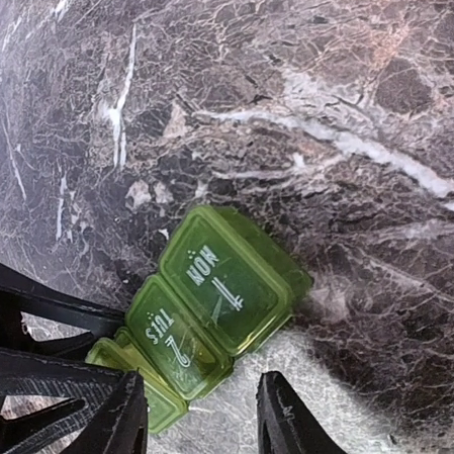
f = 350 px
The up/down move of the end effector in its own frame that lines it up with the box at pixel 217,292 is 2.6 cm up.
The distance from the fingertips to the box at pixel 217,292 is 3.0 cm.
